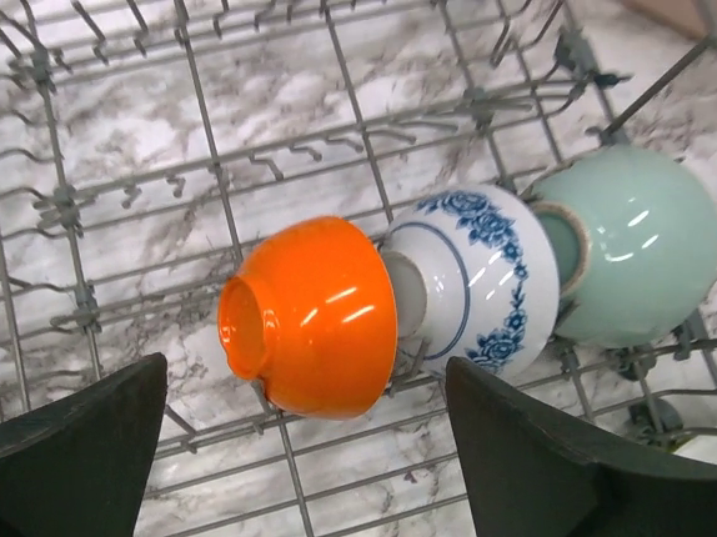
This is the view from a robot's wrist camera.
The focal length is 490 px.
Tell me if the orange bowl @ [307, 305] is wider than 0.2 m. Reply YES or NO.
NO.
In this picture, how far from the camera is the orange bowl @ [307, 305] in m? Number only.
0.235
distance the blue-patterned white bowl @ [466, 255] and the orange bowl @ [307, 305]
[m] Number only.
0.081
